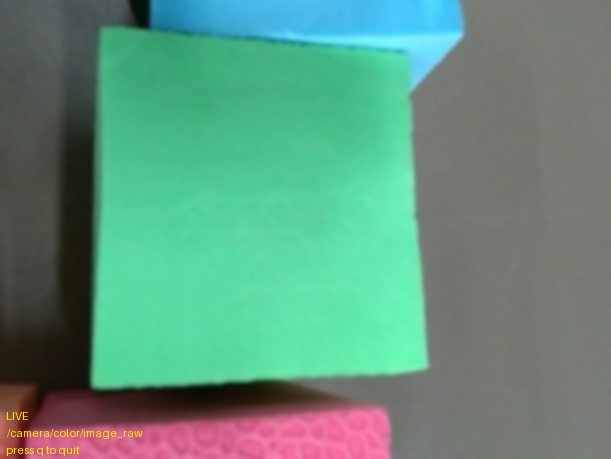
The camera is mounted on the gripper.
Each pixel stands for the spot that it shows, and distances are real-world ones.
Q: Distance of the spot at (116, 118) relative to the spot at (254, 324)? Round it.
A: 4 centimeters
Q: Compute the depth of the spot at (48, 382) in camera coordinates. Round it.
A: 14 centimeters
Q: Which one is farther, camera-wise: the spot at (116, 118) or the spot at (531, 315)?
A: the spot at (531, 315)
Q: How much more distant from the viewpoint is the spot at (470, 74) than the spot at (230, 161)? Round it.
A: 9 centimeters
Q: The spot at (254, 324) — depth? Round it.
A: 10 centimeters
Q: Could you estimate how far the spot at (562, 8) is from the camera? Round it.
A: 22 centimeters
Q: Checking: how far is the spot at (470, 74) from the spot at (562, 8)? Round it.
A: 5 centimeters
